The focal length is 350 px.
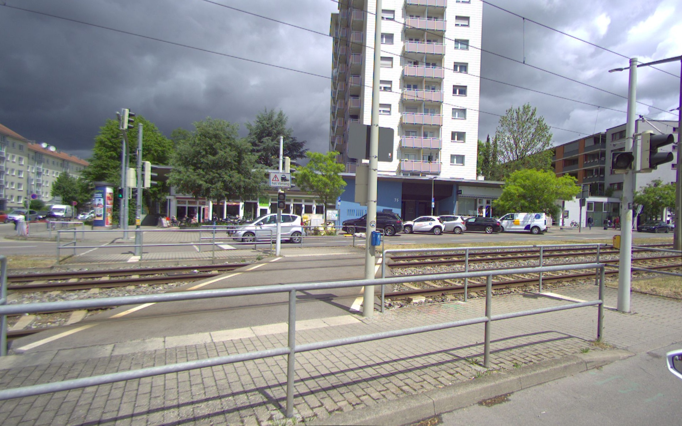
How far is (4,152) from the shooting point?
236 feet

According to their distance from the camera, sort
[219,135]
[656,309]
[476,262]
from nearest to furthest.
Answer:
[656,309], [476,262], [219,135]

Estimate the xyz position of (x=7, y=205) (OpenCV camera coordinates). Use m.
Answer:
(-70.91, -2.05, 73.71)

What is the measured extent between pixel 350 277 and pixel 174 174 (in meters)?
23.7

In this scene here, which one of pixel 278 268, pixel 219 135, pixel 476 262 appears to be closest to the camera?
pixel 278 268

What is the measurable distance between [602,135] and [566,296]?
7382cm

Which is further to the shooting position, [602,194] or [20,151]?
[20,151]

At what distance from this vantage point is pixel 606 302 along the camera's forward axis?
6.25m

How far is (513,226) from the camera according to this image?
110 feet

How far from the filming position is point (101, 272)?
8947 mm

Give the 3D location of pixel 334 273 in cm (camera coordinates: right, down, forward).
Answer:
(-23, 134, 834)

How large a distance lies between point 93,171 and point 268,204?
23.8 m

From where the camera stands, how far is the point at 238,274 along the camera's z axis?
26.9 feet

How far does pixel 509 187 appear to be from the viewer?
3332 cm

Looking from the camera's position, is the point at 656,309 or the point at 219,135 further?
the point at 219,135

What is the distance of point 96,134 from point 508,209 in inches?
1911

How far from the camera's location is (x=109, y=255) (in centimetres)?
1102

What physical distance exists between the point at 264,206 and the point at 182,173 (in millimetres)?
18140

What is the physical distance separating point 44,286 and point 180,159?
23.4 metres

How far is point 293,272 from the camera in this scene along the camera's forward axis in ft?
27.4

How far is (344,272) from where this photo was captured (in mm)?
8613

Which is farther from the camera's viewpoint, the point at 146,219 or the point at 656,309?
the point at 146,219

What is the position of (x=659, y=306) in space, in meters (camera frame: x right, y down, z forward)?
(5.43, 1.51, 6.01)
